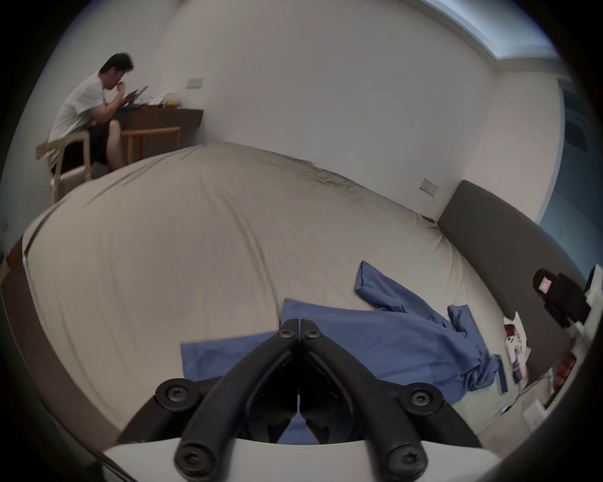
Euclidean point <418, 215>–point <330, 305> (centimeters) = 139.1
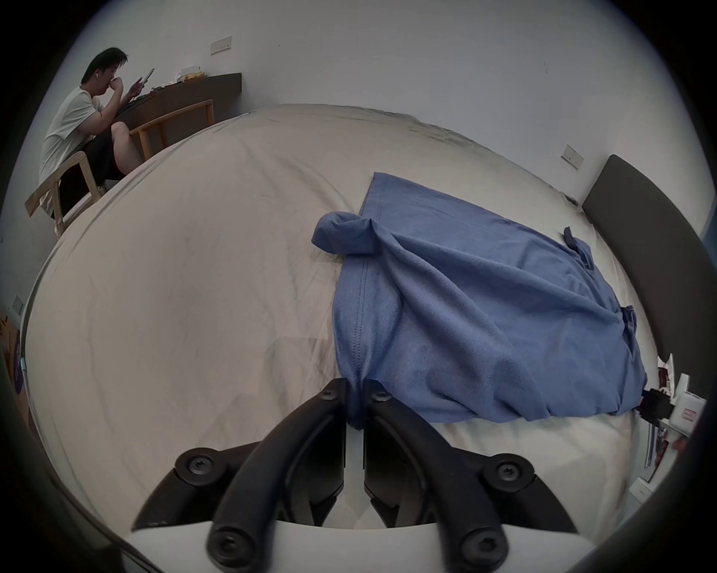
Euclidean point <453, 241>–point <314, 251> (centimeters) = 15.5
